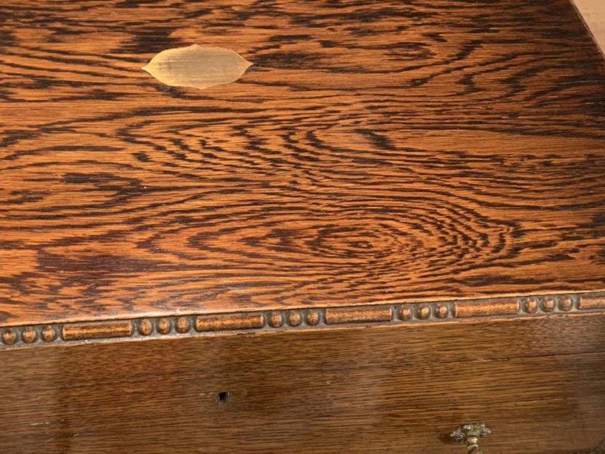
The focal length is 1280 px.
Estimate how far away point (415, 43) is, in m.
0.64
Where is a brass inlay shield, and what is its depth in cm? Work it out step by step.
Pixel: (197, 66)
Edge pixels: (142, 68), (252, 65)
Apparent size = √((252 − 142)² + (68 − 65)²) = 110 px
Actual size ≈ 5.3 cm
Distance from the camera = focal length × actual size / apparent size = 1280 × 5.3 / 110 = 61.7 cm
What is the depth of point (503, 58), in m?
0.63
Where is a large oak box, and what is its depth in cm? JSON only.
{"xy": [182, 220], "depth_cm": 56.5}
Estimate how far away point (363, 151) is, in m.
0.59
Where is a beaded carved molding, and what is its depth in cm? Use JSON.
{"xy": [198, 323], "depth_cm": 54.1}
